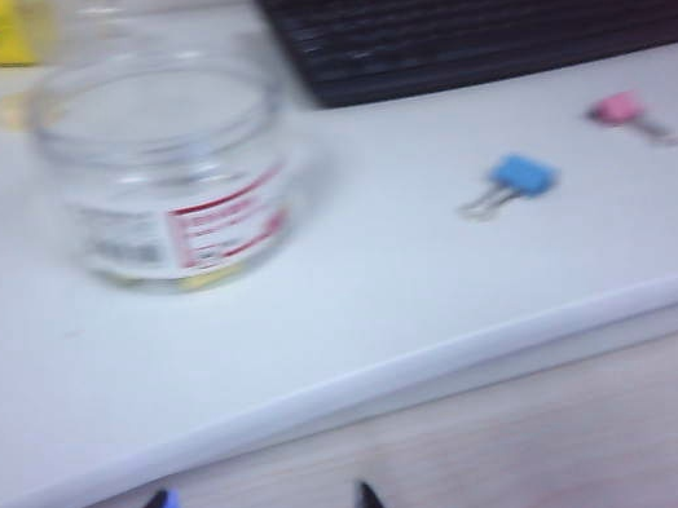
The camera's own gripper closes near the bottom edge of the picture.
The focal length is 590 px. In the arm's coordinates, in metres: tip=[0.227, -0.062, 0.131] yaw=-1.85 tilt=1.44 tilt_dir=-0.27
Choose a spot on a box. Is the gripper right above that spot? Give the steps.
Box: pixel (164, 171)
Going straight down, the gripper lands: below the image
Offset right in the image ≈ -0.048 m
Offset up in the image ≈ 0.132 m
Image right, in the arm's axes = (cos(yaw), sin(yaw)) = (cos(-1.85), sin(-1.85)) = (-0.276, -0.961)
Image up, in the arm's axes = (-sin(yaw), cos(yaw)) = (0.961, -0.276)
Move = offset right × image right + offset up × image up = -0.048 × (-0.276, -0.961) + 0.132 × (0.961, -0.276) = (0.140, 0.010) m
Goal = tip + move = (0.227, -0.062) + (0.140, 0.010) = (0.367, -0.052) m
Length of the move = √(0.140² + 0.010²) = 0.140 m
Lined up (within 0.02 m)? 0.140 ≥ 0.02, so no
